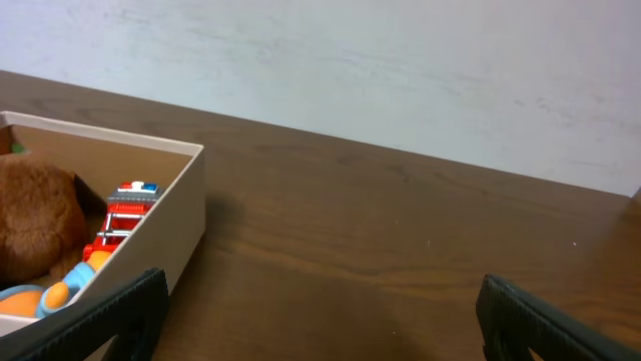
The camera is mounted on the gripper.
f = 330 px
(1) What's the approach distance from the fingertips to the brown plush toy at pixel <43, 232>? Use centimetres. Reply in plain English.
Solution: 12.9 cm in the pointing direction.
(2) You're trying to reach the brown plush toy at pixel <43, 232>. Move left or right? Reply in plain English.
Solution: Looks like left.
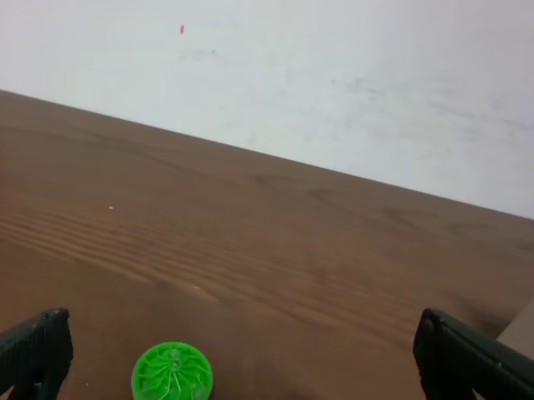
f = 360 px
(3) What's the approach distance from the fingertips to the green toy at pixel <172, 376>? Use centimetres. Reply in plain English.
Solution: 8.4 cm in the pointing direction.
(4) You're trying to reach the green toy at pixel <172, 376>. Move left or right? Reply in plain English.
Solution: Looks like left.
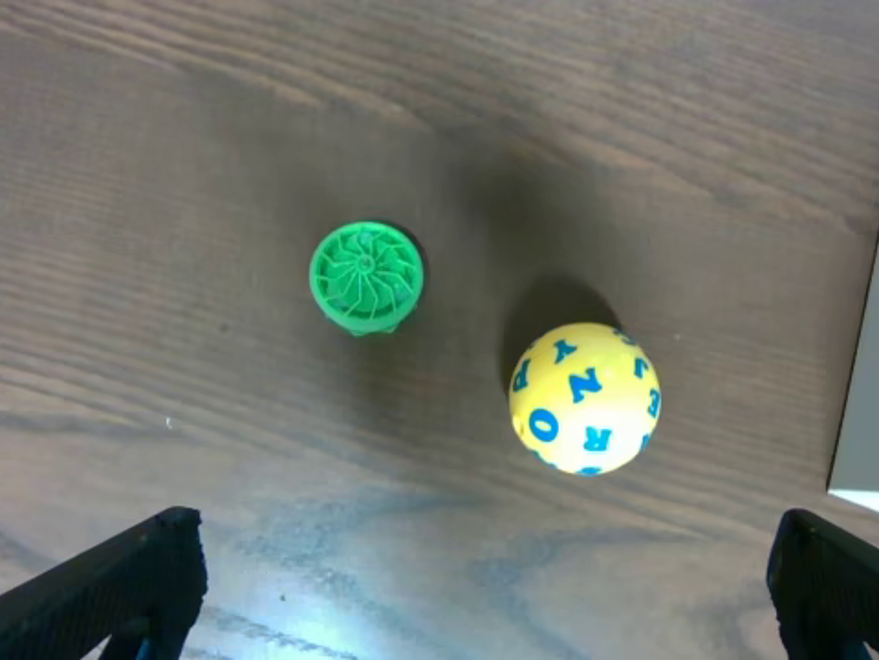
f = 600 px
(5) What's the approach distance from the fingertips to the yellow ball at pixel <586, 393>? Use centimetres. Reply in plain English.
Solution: 13.0 cm in the pointing direction.
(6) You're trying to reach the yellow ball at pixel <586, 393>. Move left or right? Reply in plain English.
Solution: Looks like right.
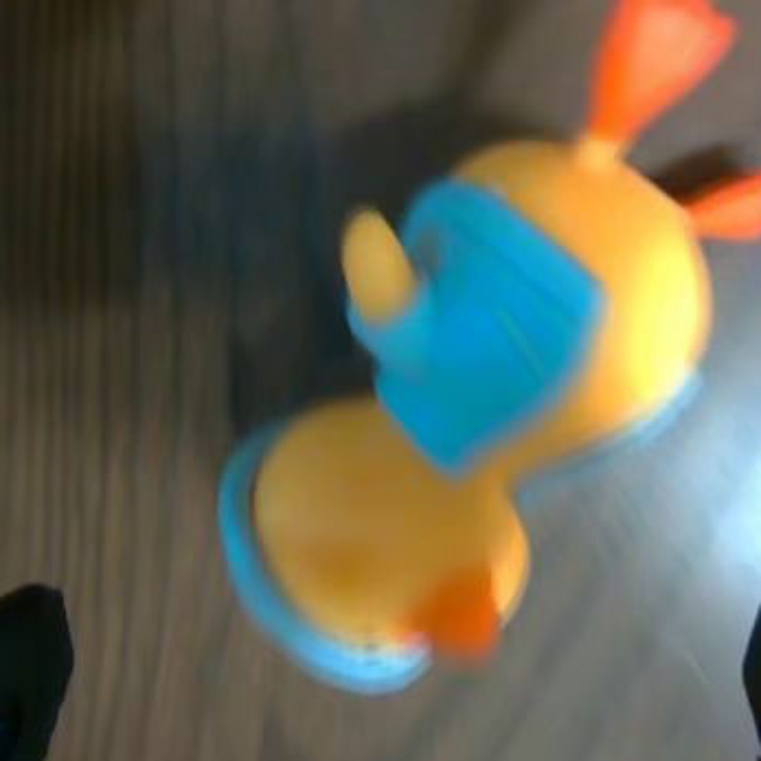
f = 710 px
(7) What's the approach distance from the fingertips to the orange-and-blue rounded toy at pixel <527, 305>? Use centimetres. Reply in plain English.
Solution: 2.3 cm in the pointing direction.
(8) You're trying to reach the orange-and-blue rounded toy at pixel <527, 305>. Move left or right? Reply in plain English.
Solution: Looks like right.
